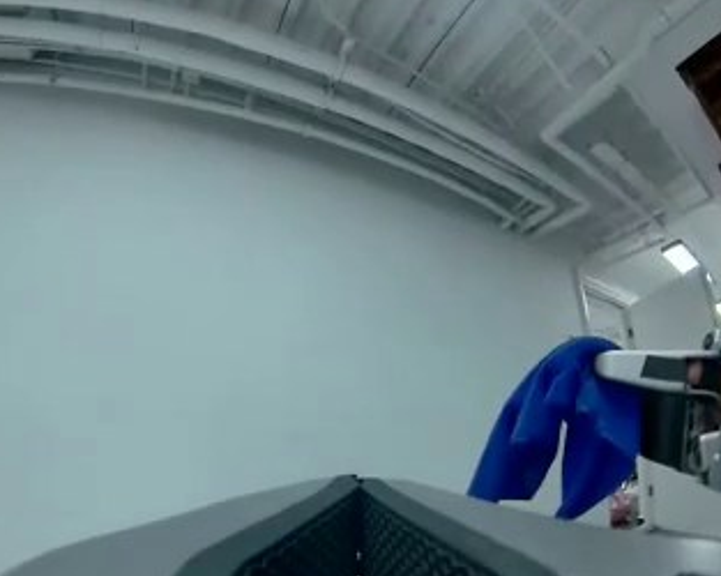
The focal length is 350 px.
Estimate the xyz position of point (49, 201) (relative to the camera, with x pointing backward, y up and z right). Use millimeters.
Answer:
(-1069, 355, -1215)

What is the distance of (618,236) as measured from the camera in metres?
2.689

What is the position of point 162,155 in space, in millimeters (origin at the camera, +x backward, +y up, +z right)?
(-1365, 596, -872)

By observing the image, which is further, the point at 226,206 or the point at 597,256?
the point at 597,256

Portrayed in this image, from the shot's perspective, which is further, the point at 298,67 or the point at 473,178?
the point at 473,178

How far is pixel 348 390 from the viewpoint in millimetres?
1345

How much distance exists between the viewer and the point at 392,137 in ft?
6.233

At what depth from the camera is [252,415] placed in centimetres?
114.4

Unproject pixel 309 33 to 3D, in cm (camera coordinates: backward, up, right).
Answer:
(-150.1, 126.5, -24.4)

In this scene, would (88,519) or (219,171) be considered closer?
(88,519)

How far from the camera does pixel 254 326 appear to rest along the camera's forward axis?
1277 millimetres

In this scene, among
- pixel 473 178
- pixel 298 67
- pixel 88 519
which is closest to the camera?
pixel 88 519

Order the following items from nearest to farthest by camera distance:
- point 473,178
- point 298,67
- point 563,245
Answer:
point 298,67 < point 473,178 < point 563,245

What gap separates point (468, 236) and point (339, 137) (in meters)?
0.973

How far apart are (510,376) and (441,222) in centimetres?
96.6

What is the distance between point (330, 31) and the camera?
1.489 m

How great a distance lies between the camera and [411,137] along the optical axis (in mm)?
1660

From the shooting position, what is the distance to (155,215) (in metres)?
1.257

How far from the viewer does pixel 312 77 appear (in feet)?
5.175

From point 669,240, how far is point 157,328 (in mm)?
3714

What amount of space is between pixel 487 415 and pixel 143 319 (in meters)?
1.583

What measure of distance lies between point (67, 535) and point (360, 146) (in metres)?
1.990

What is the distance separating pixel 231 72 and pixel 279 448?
1527 mm
